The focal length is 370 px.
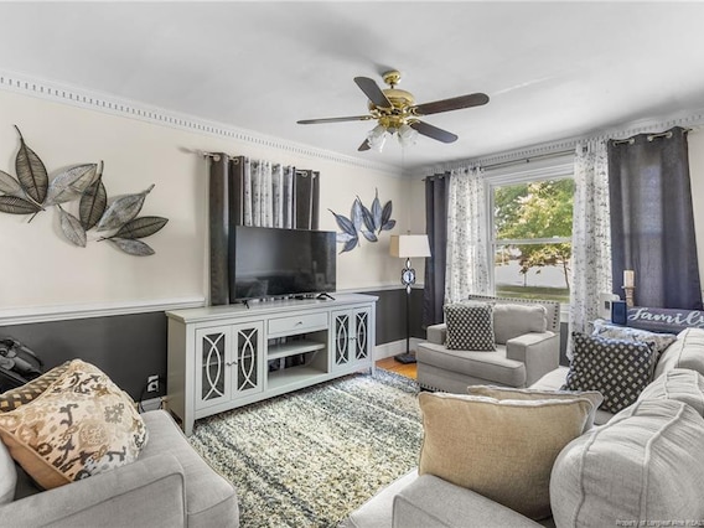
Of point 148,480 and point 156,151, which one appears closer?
point 148,480

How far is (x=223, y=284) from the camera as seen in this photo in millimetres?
3295

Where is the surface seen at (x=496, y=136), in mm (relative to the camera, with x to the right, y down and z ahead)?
(1416, -1247, 3645)

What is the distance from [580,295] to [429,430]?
3.16 meters

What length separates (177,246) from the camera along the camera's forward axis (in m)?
3.13

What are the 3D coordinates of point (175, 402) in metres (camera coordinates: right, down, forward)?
(-1.36, 1.07, 2.87)

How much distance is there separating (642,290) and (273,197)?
11.2 ft

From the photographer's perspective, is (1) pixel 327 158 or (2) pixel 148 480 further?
(1) pixel 327 158

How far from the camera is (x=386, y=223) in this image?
4.88 meters

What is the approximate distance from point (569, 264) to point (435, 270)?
1.48 metres

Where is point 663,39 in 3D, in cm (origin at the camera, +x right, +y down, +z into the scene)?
(167, -120, 199)

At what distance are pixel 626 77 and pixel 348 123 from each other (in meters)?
2.00

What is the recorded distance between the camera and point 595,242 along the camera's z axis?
3.50 m

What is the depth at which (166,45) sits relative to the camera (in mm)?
2072

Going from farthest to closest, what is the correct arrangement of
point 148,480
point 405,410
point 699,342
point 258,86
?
point 405,410 > point 258,86 > point 699,342 > point 148,480

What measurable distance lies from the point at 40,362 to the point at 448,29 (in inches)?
127

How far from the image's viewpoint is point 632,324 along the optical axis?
3.04 metres

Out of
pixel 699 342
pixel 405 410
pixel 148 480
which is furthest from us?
pixel 405 410

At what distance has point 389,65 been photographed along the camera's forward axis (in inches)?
89.4

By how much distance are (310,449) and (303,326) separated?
116 cm

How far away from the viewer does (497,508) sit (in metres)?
0.91

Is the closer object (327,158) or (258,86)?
(258,86)

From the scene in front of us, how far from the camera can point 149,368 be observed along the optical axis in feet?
9.75
